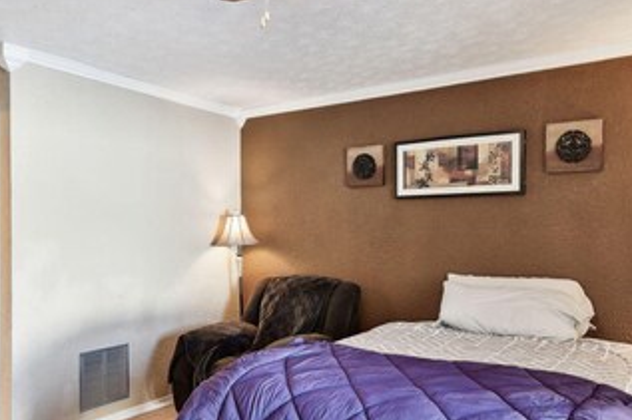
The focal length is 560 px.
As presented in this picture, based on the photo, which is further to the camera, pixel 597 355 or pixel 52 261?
pixel 52 261

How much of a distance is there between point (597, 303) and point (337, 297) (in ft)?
5.32

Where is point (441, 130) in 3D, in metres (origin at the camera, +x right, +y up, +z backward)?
(0.85, 0.53, -3.83)

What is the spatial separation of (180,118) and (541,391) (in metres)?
3.25

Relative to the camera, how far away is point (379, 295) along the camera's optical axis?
4.03m

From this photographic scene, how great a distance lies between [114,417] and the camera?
3.73 meters

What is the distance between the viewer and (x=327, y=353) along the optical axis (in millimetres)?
2447

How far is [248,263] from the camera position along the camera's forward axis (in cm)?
477

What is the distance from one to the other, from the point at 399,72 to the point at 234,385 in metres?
2.37

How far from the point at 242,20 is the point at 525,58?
1729mm

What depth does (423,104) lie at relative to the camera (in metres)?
3.91

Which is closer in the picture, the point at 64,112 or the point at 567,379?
the point at 567,379

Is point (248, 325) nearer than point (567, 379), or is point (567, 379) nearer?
point (567, 379)

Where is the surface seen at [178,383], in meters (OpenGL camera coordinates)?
(-0.88, -1.12, -3.55)

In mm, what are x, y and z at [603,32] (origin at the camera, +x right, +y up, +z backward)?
(1504, 922, -3006)

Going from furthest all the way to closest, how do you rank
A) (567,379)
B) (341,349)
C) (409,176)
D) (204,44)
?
(409,176)
(204,44)
(341,349)
(567,379)

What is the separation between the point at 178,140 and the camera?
13.9 ft

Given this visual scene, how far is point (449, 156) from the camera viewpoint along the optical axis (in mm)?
3768

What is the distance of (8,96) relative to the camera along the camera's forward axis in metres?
3.23

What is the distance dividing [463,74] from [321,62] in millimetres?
942

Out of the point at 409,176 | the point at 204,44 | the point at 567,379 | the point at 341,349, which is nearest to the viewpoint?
the point at 567,379

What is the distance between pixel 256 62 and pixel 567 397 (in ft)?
8.41

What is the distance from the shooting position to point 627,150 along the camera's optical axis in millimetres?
3201
